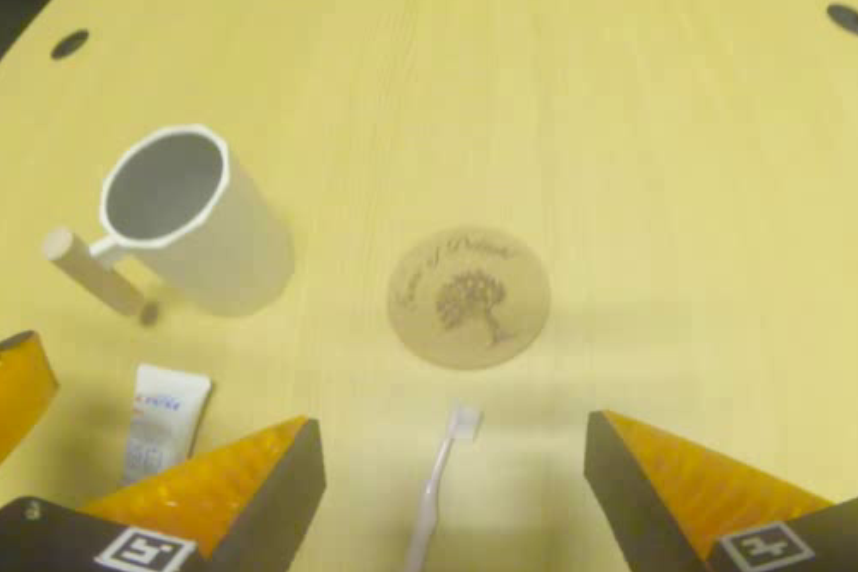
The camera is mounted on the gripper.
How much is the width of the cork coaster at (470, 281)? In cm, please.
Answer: 8.5 centimeters.
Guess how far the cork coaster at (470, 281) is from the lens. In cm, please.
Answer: 30.2 centimeters.
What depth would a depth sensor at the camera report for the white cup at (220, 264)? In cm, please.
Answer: 26.1 centimeters.
